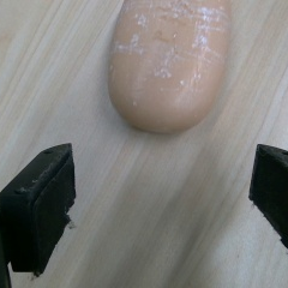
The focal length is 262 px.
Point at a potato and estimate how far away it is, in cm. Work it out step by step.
Position in the image: (168, 59)
Edges: (109, 63), (224, 67)
Span in pixels = sqrt((224 - 109)^2 + (67 - 63)^2) = 115 px
True span: about 5.6 cm
Distance = focal length * true span / span in pixels = 262 * 5.6 / 115 = 12.8 cm
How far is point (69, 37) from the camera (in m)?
0.155
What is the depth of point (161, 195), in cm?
13.8
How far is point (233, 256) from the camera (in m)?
0.131
